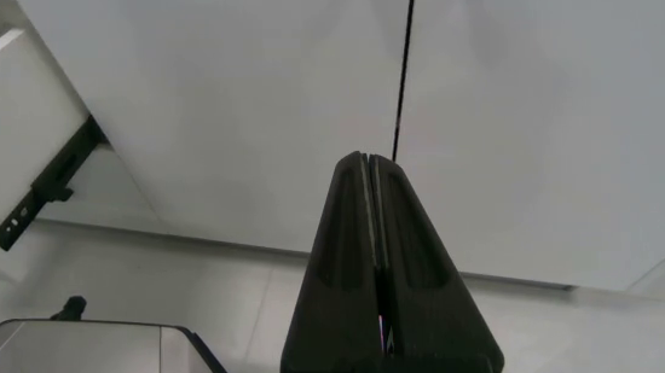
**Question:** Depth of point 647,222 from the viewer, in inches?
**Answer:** That's 18.8 in.

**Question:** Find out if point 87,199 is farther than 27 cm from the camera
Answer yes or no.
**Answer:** Yes

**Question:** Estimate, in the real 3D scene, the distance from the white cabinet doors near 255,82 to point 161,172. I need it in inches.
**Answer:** About 9.6 in, straight-line.

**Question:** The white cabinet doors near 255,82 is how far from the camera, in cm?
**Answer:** Estimated at 40.5 cm.

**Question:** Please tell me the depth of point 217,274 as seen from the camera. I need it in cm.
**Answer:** Looks like 72.8 cm.

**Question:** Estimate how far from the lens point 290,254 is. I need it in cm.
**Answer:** Maybe 73.2 cm.

